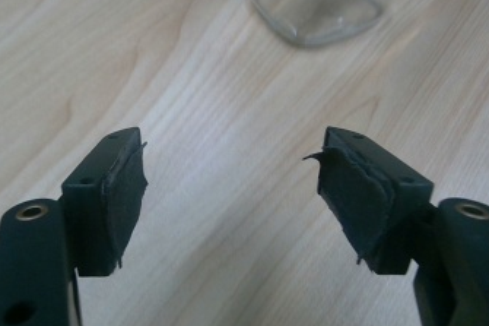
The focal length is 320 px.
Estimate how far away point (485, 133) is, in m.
0.149
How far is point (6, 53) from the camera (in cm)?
20.2
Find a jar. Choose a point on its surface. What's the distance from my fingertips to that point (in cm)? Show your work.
Where the fingertips would meet: at (239, 173), depth ≈ 11.2 cm
Jar: at (317, 8), depth ≈ 19.7 cm
Forward = object depth - fingertip depth = 19.7 - 11.2 = 8.5 cm
Right of the fingertips ≈ 5.8 cm
Down from the fingertips ≈ -9.8 cm
Total distance = √(forward² + right² + down²) = √(8.5² + 5.8² + (-9.8)²) = 14.2 cm
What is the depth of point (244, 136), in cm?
15.9
